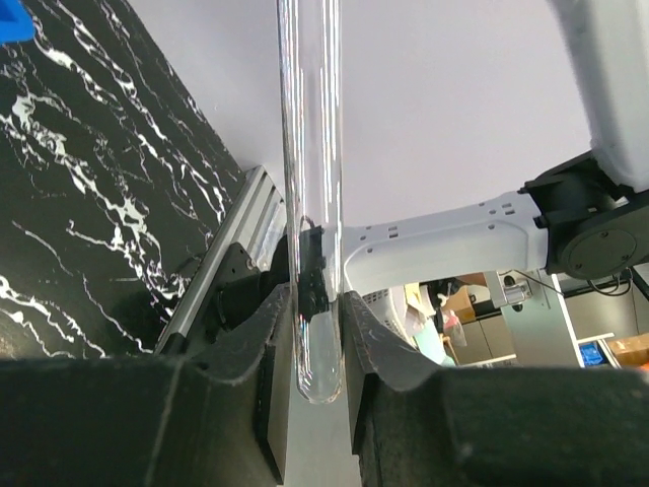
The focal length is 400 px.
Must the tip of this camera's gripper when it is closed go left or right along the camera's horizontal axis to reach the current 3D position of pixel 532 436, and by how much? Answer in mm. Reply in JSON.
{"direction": "right", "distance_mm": 18}

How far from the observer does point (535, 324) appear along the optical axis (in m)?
0.87

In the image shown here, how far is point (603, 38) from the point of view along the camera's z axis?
0.24 meters

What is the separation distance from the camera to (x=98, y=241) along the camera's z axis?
0.33m

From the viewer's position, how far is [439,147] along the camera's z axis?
649mm

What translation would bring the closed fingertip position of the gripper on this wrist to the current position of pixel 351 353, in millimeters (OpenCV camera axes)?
(9, 9, -46)

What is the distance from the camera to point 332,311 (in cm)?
12.8

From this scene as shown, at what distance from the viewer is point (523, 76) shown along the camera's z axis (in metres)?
0.57

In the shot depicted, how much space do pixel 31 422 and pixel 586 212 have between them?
1.222 ft

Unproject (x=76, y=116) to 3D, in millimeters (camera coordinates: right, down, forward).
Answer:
(-226, -119, 355)

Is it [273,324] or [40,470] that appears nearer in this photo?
[40,470]

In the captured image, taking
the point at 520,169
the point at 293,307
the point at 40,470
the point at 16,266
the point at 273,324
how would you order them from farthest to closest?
the point at 520,169 > the point at 16,266 > the point at 293,307 > the point at 273,324 > the point at 40,470

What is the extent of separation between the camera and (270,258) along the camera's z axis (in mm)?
605

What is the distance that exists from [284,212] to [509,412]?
68.7 cm

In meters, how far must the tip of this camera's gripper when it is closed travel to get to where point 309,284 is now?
0.03

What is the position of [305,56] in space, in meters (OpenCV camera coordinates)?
(-0.005, -0.051, 0.105)

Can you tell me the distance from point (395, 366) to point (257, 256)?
505 mm

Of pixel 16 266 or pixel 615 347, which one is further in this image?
pixel 615 347

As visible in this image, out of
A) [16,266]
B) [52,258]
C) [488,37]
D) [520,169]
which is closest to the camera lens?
[16,266]

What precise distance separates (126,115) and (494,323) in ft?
14.20

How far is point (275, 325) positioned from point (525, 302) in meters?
0.92

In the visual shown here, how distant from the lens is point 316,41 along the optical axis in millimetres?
104

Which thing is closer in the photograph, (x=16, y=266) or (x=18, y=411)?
(x=18, y=411)

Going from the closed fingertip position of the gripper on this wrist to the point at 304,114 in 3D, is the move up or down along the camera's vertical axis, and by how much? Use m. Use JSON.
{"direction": "up", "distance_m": 0.056}

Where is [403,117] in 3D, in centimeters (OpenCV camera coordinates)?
(12.1, -20.4, 62.1)

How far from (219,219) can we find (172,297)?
151mm

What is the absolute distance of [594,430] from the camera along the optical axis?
0.03 meters
